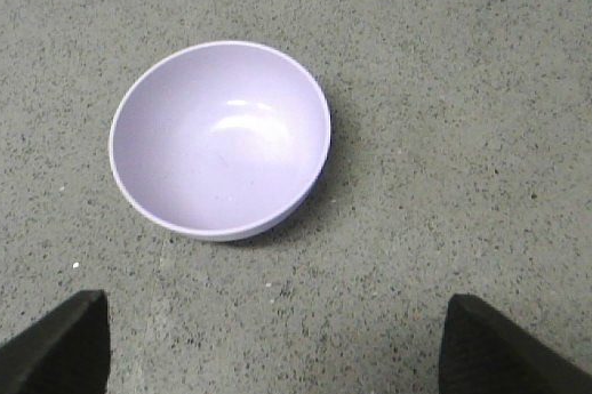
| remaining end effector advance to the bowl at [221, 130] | 27.4 cm |
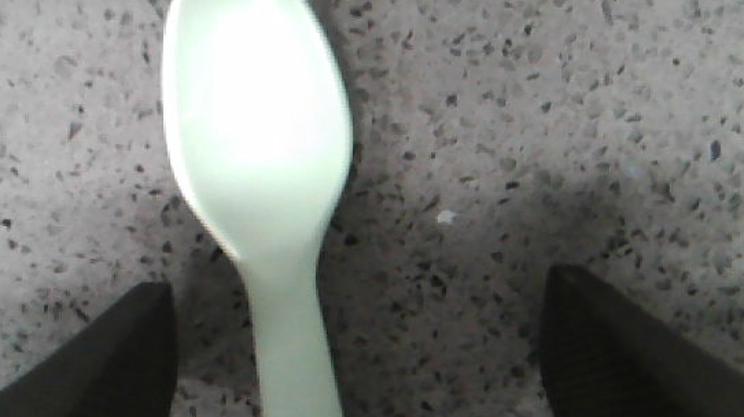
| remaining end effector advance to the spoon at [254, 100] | 1.2 cm |
